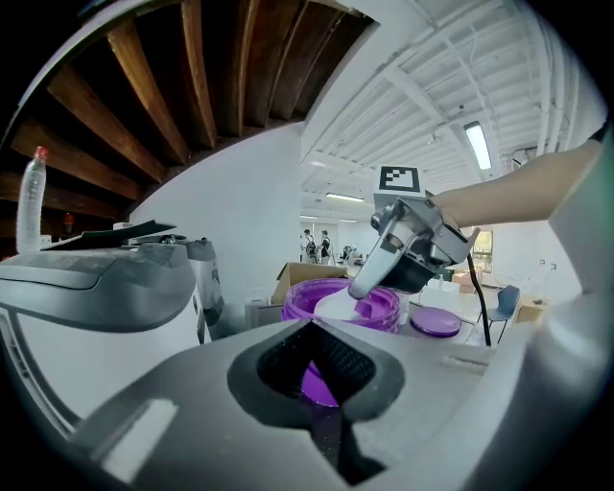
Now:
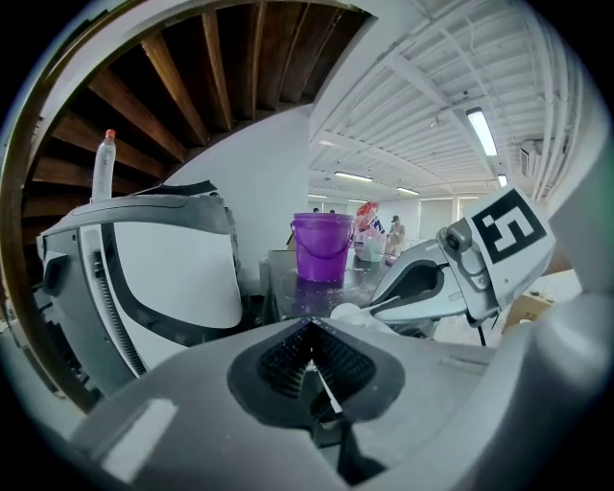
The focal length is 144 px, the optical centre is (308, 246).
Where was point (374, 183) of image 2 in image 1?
[365, 203]
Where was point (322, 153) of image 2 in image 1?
[314, 174]
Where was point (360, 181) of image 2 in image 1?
[351, 202]
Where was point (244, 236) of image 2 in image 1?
[228, 268]
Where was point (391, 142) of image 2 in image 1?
[384, 161]
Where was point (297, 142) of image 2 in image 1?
[288, 162]
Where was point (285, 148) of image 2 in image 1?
[275, 168]
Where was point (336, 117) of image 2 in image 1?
[328, 136]
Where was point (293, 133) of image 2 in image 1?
[283, 153]
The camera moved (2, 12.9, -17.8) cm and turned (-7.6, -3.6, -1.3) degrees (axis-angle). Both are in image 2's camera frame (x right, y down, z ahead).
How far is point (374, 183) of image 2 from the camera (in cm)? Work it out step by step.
Same point in image 1: (365, 203)
Lens distortion: too large to triangulate
Estimated depth ≈ 413.8 cm
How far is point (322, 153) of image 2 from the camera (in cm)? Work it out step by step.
Same point in image 1: (314, 174)
Lens distortion: too large to triangulate
Estimated depth ≈ 281.4 cm
